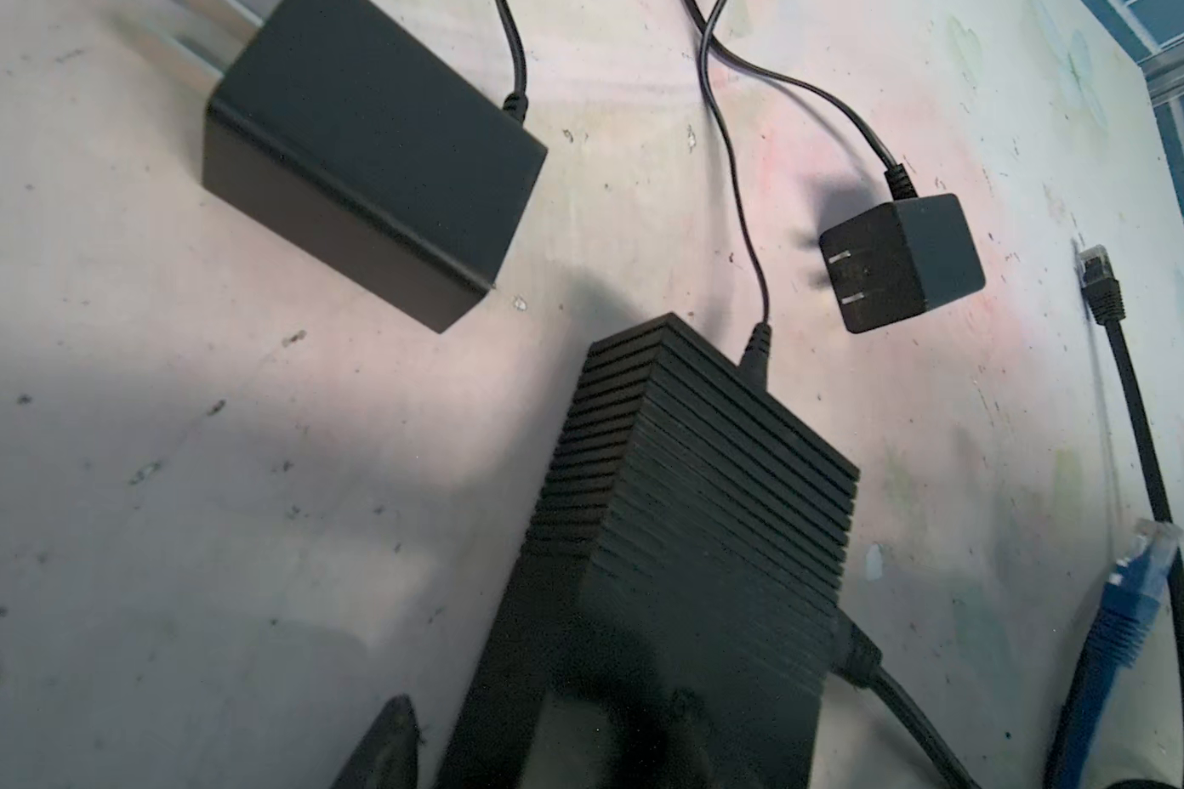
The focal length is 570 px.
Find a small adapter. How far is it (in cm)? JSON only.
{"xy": [901, 257], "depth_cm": 17.9}
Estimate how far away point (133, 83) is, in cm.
10.0
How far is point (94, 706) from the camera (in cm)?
8.2
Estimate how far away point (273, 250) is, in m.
0.106
